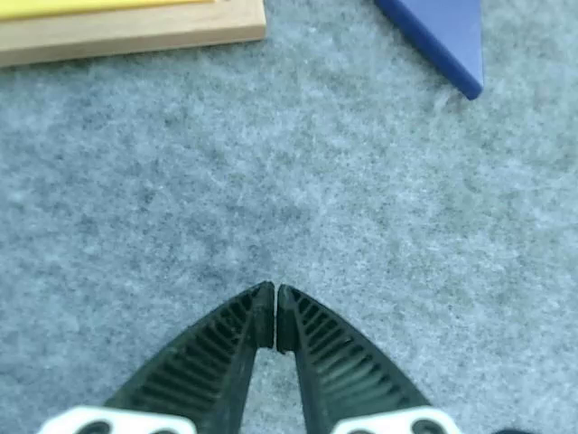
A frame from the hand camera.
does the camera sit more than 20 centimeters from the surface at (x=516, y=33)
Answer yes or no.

No

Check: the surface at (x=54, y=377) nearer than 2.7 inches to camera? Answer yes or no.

No

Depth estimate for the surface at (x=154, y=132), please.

13.3 centimeters

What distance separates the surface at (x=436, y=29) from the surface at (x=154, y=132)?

10.4 centimeters

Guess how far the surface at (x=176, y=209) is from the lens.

13.0 centimeters

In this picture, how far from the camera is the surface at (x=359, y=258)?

13.8 centimeters

